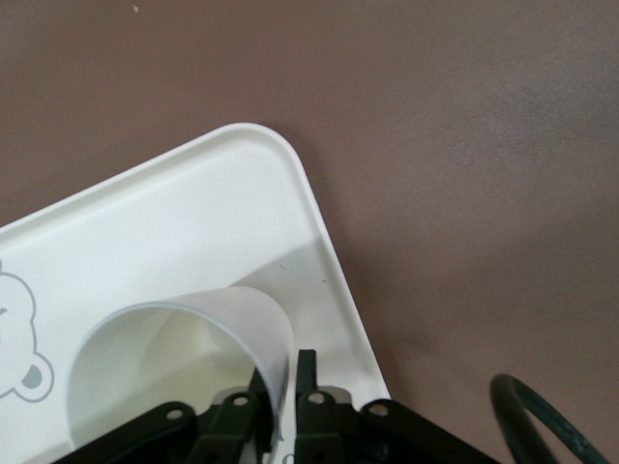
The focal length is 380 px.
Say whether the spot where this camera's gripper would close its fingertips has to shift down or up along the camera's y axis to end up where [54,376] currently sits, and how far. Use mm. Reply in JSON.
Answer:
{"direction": "down", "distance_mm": 28}

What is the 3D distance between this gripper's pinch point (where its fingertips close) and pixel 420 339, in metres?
0.075

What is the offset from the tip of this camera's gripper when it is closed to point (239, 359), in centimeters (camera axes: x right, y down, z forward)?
(-2.9, 0.9, 4.2)

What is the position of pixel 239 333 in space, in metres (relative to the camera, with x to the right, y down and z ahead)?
(-0.026, 0.036, 0.132)

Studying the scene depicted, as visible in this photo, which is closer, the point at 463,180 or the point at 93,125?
the point at 463,180

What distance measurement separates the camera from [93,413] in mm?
142

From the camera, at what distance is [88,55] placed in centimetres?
21.6

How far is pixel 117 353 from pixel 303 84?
0.513ft

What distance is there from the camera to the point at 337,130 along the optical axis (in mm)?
197

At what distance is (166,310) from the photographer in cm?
18.0

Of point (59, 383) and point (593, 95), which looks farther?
point (59, 383)

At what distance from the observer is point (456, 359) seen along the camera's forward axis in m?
0.193

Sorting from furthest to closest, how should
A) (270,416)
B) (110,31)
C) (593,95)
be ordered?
(110,31) → (593,95) → (270,416)

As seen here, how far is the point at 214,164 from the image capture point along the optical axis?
202mm

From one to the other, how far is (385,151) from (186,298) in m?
0.121

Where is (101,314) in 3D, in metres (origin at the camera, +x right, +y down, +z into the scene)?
(-0.125, 0.048, 0.220)

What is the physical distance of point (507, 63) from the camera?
184mm

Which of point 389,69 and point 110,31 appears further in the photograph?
point 110,31

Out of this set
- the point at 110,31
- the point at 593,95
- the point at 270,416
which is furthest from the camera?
the point at 110,31

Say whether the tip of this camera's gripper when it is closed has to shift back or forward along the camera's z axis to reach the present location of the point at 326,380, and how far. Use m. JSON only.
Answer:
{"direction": "forward", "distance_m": 0.037}

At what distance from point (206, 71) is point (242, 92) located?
24 millimetres

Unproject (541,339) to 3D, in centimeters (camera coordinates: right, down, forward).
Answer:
(11.5, 5.3, 18.6)

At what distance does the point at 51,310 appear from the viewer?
0.225 metres

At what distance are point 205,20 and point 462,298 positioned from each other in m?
0.204

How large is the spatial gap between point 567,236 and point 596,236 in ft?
0.043

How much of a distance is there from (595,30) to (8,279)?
350 millimetres

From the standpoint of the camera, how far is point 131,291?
0.216 m
